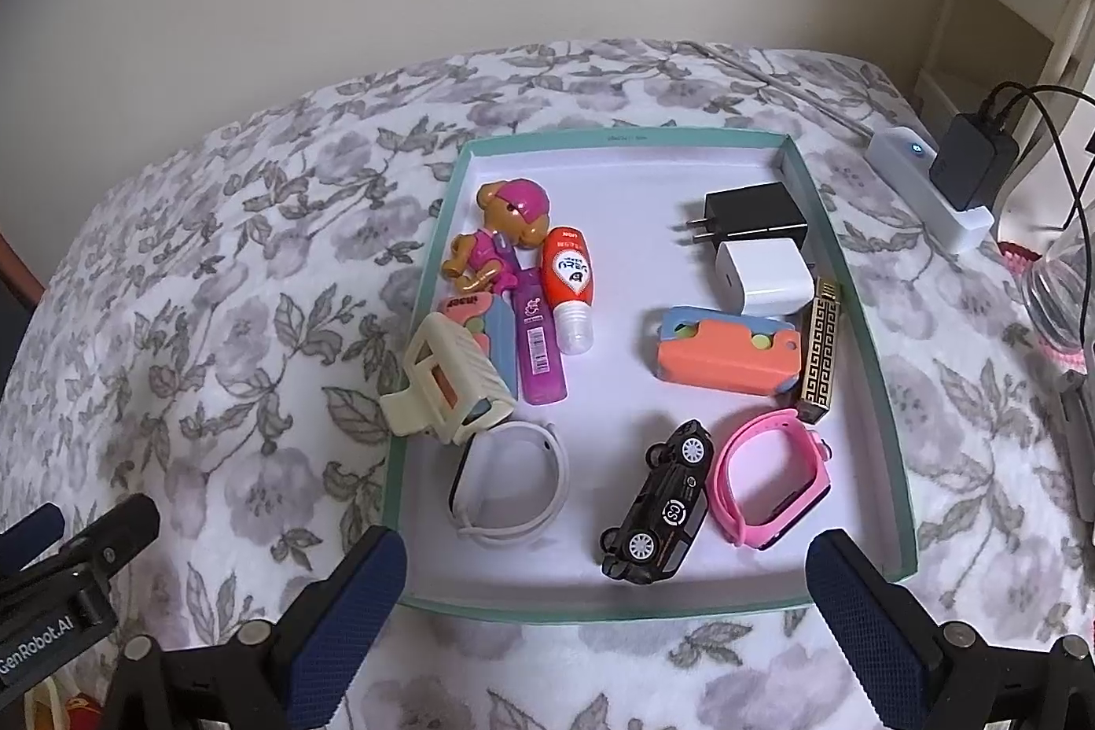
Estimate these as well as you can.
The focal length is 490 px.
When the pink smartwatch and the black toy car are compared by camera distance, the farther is the pink smartwatch.
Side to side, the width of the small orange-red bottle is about 2.5 centimetres.
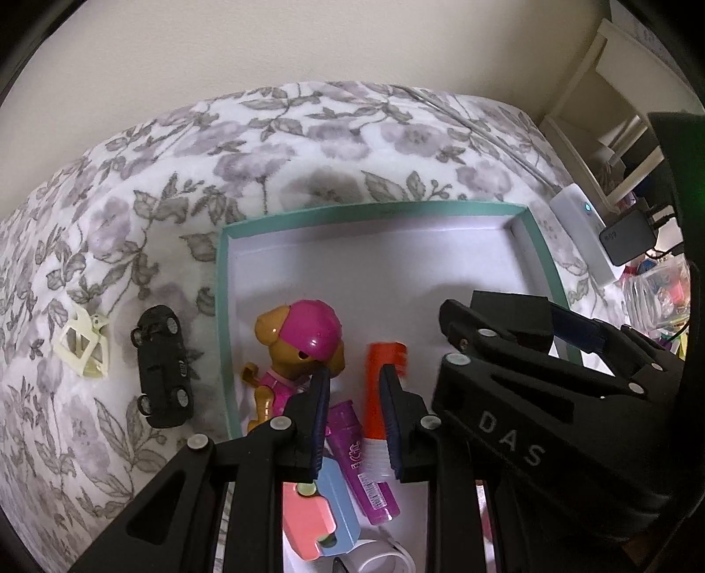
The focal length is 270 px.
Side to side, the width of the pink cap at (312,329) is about 2.7 centimetres.
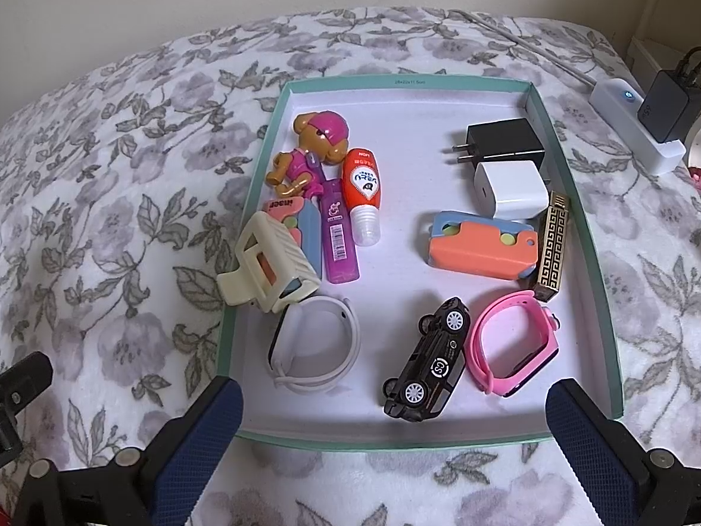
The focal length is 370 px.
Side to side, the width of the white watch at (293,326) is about 4.7 centimetres.
